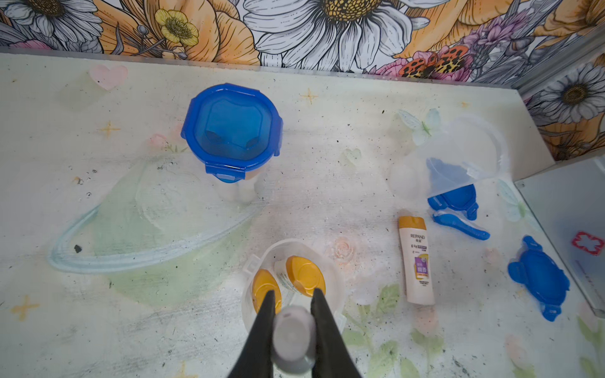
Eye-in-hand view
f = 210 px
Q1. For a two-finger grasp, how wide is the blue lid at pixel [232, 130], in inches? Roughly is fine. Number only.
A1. 3

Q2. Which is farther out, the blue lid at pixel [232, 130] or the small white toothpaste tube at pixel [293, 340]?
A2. blue lid

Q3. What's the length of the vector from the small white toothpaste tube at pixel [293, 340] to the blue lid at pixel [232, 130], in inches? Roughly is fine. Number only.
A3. 6

